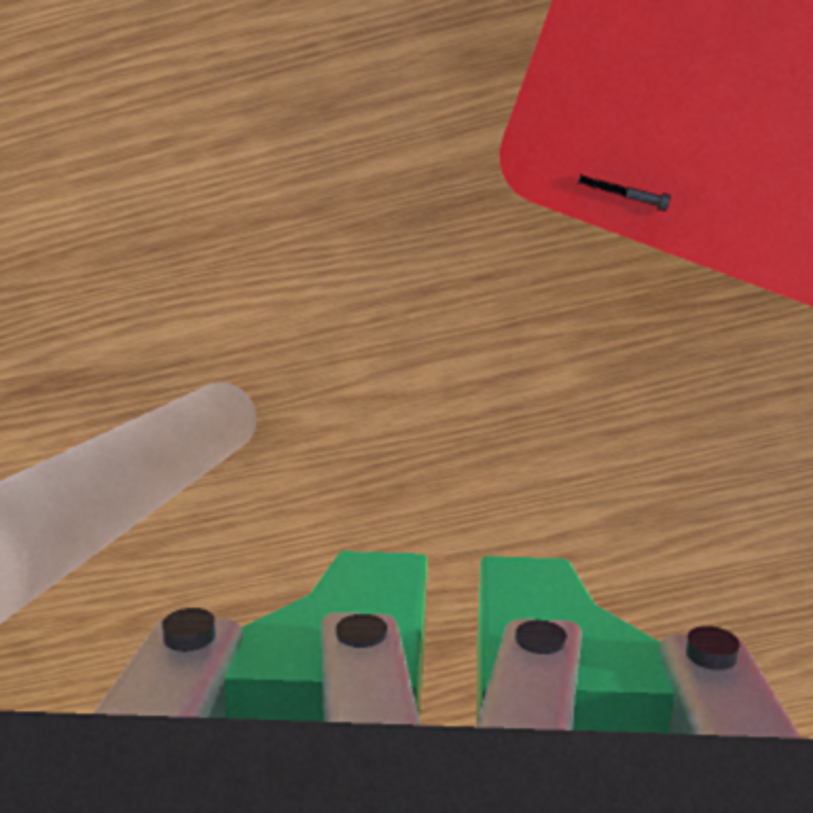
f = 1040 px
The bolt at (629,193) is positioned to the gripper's right.
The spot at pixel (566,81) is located 27.7 cm from the end effector's fingertips.
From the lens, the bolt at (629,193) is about 35.2 cm away.
